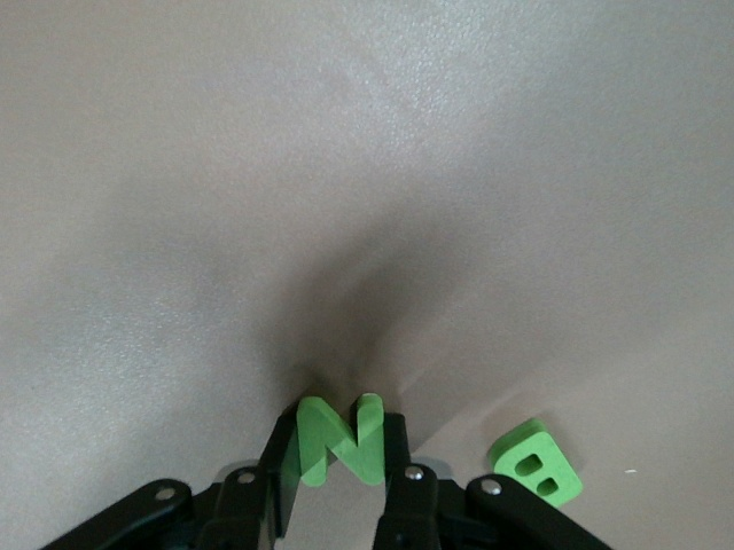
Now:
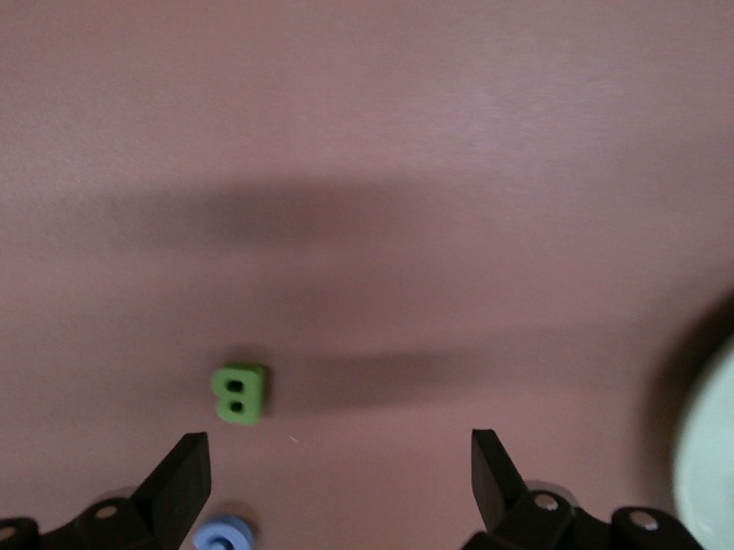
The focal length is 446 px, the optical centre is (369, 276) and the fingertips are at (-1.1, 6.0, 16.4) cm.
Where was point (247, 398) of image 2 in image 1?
[553, 467]
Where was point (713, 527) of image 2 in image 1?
out of view
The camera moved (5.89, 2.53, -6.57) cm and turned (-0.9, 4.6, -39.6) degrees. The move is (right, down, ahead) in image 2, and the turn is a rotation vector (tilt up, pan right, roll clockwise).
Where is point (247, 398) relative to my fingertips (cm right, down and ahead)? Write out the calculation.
Match in image 1: (553, 467)
Lens distortion: small
Without the rotation = (553, 467) rotated by (0.9, -4.6, 39.6) degrees = (358, 516)
Shift in y = 516 - 398 = 118 px
Pixels from centre = 516 - 276 = 240 px
Depth = (focal length · move down - pixels from centre · move ahead) / shift = (446 · 2.53 - 240 · (-6.57)) / 118 = (1128.38 - (-1576.8)) / 118 = 2705.18 / 118 = 22.9 cm
Right of the camera = (x - centre x) · depth / focal length = (247 - 369) · 22.9 / 446 = -6.3 cm
Down from the camera = (y - centre y) · depth / focal length = (398 - 276) · 22.9 / 446 = 6.3 cm
From the fingertips = (right, down, depth) - fingertips = (-6.3, 6.3, 22.9) - (-1.1, 6.0, 16.4) = (-5.2, 0.3, 6.5) cm
Between the fingers? no
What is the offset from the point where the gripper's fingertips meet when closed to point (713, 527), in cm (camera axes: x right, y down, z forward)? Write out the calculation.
Match in image 1: out of view, so can't triangulate
Depth ≈ 22.4 cm
Right of the camera ≈ 17.5 cm
Down from the camera ≈ 12.7 cm
From the fingertips = (right, down, depth) - fingertips = (17.5, 12.7, 22.4) - (-1.1, 6.0, 16.4) = (18.6, 6.7, 6.0) cm
Between the fingers? no
